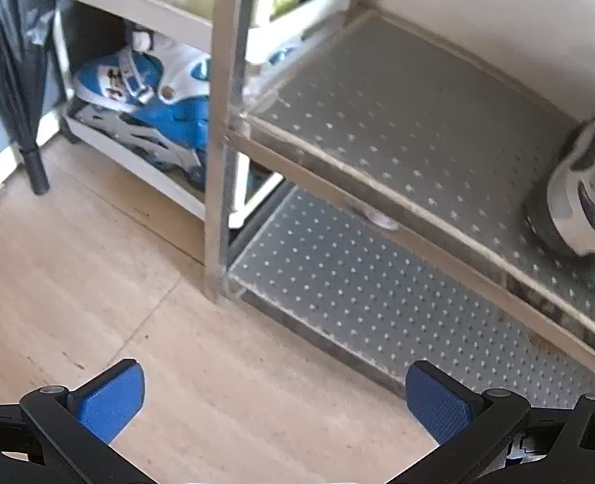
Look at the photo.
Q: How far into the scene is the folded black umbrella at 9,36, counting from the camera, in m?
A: Approximately 0.384m.
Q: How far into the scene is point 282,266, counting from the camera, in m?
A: Approximately 0.569m.
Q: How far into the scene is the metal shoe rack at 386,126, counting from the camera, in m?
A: Approximately 0.362m.
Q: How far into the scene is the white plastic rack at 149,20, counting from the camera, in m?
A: Approximately 0.375m.
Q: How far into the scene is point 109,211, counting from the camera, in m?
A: Approximately 0.624m.
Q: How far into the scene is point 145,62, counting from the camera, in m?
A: Approximately 0.487m.
